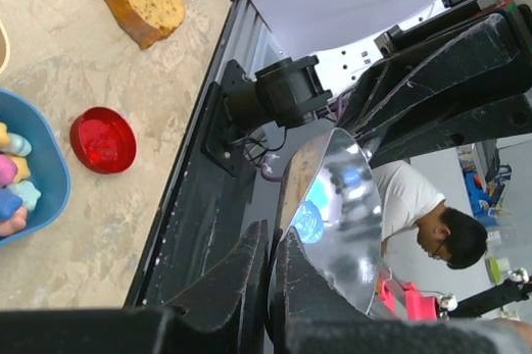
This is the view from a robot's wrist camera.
Between the shiny metal scoop at (335,229) and the red lid at (103,142), the object the gripper's fingertips would have to travel farther to reach is the red lid.
The sideways direction that takes the gripper toward the blue oblong plastic tray at (47,164) is left.
toward the shiny metal scoop at (335,229), the camera-relative depth direction for the blue oblong plastic tray at (47,164): closer
